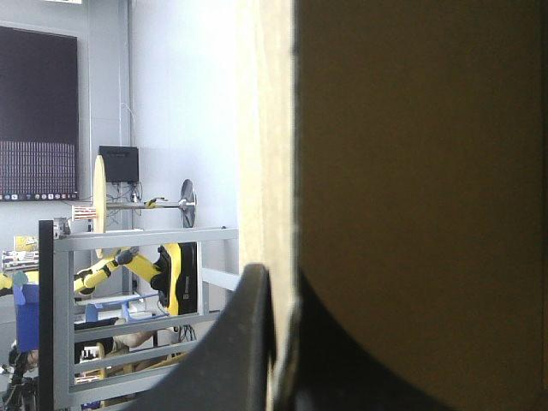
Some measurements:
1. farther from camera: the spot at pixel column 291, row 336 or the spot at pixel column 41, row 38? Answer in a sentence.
The spot at pixel column 41, row 38 is deeper.
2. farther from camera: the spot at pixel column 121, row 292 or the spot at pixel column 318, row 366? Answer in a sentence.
The spot at pixel column 121, row 292 is deeper.
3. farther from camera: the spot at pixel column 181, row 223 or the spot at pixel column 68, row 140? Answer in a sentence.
The spot at pixel column 68, row 140 is deeper.
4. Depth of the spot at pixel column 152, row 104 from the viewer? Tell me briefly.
4.22 m.
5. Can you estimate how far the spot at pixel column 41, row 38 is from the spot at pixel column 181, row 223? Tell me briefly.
Straight line: 2.51 m.
